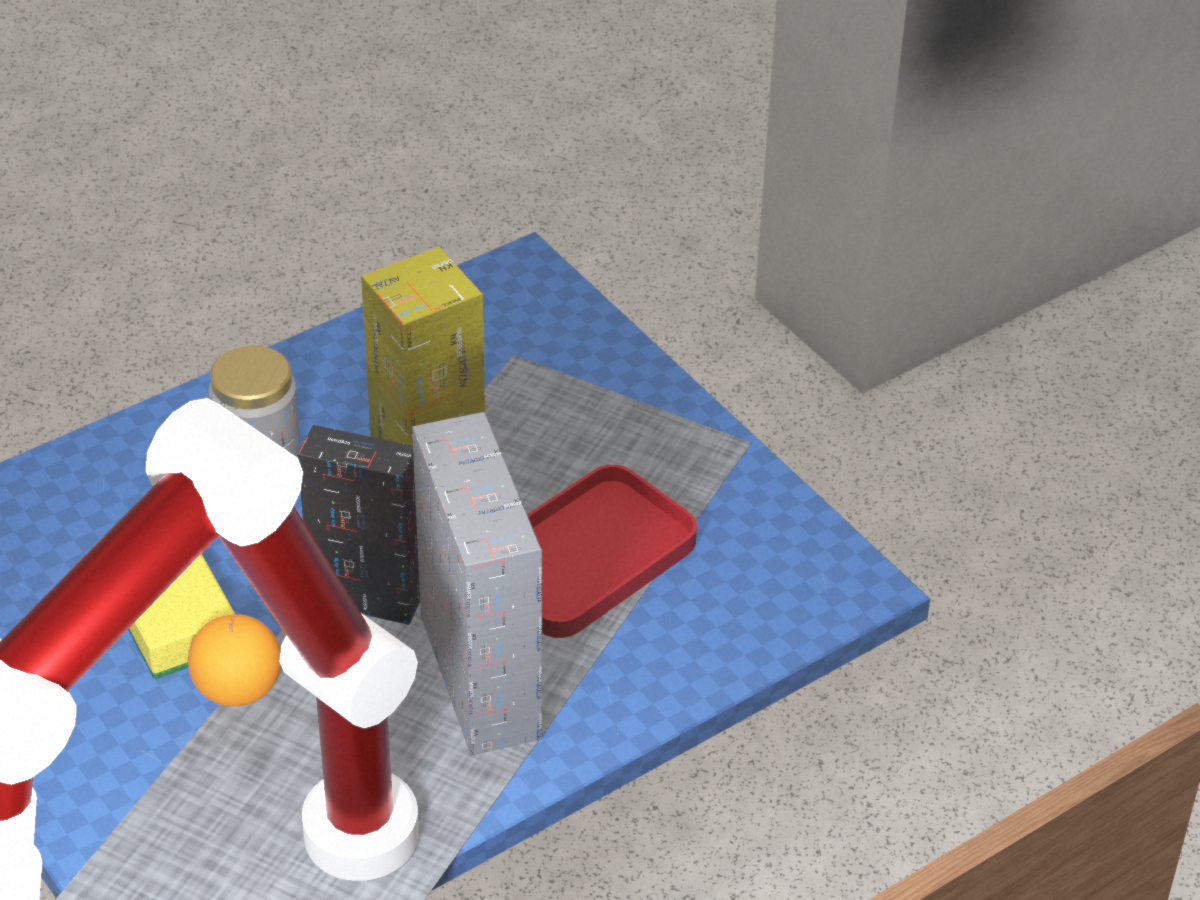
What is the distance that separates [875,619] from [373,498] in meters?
0.427

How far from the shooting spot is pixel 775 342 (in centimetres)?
357.3

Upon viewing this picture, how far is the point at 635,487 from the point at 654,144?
5.518ft

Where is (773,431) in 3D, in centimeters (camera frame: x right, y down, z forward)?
(22.4, -2.4, 344.7)

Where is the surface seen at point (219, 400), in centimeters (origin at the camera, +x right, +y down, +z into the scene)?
(-31.5, -4.1, 220.7)

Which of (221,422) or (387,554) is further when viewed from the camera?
(387,554)

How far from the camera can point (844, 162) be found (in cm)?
331.2

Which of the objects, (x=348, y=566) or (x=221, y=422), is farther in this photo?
(x=348, y=566)

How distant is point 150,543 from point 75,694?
1.765 feet

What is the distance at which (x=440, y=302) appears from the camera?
7.039ft

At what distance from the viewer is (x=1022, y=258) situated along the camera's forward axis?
11.594 ft

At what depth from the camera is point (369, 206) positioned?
3.768m

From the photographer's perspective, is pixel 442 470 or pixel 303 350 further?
pixel 303 350

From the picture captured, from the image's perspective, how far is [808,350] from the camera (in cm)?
356.2

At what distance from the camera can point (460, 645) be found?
6.582ft

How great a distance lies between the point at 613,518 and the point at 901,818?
889 millimetres

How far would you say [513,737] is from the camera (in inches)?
81.26
